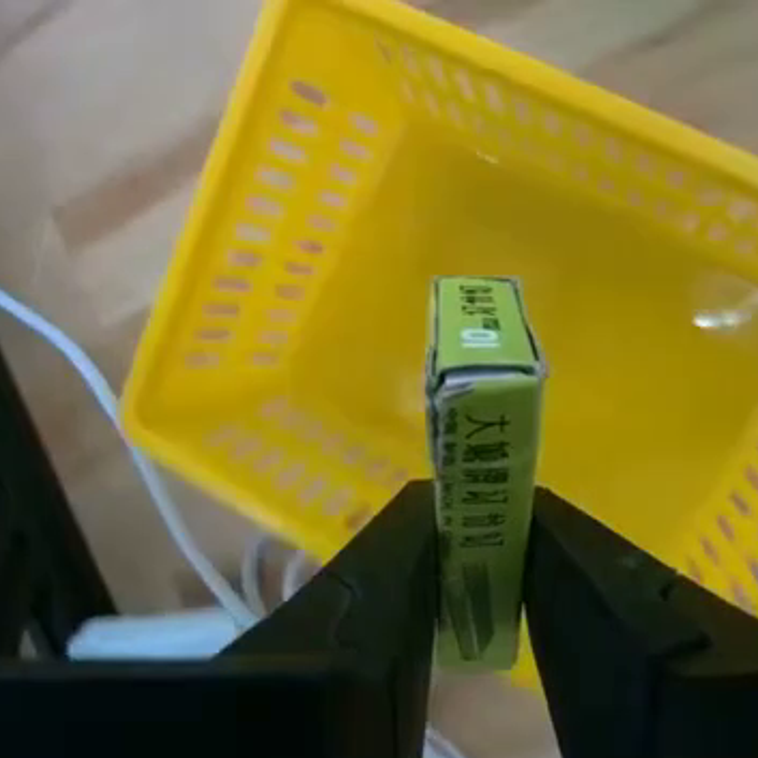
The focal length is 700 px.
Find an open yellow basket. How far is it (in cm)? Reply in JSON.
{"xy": [666, 452], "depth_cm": 18.5}
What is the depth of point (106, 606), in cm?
24.5
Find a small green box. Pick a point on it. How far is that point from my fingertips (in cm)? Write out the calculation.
Where the fingertips would meet: pixel (478, 513), depth ≈ 11.0 cm
Small green box: pixel (484, 368), depth ≈ 7.7 cm
Forward = object depth - fingertip depth = 7.7 - 11.0 = -3.3 cm
Right of the fingertips ≈ -0.2 cm
Down from the fingertips ≈ -2.2 cm
Total distance = √(forward² + right² + down²) = √((-3.3)² + (-0.2)² + (-2.2)²) = 4.0 cm
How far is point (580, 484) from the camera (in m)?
0.193
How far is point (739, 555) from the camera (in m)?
0.159
